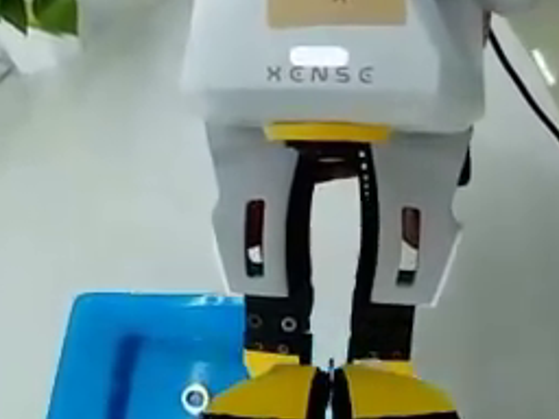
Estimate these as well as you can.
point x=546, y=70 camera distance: 145.2 cm.
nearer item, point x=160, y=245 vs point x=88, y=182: Point x=160, y=245.
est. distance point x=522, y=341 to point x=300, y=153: 20.5 cm.
